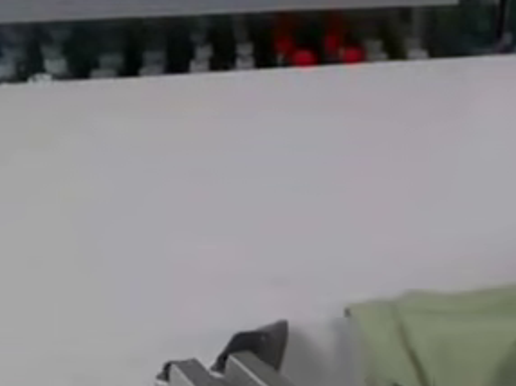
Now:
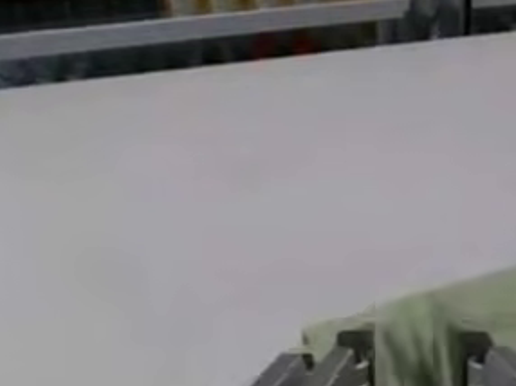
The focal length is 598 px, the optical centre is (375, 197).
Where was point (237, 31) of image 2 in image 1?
[254, 8]
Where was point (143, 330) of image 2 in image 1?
out of view
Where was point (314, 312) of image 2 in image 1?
out of view
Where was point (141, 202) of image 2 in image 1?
[120, 356]
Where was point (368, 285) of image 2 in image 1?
out of view
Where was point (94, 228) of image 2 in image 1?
out of view
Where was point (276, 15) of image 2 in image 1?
out of view
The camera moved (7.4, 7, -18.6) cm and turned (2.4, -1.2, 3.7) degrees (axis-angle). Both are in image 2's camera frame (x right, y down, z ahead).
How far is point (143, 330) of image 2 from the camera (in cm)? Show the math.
Match in image 1: out of view, so can't triangulate
Estimated depth: about 30.4 cm
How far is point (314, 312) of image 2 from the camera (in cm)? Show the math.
Match in image 1: out of view, so can't triangulate
Estimated depth: about 31.2 cm
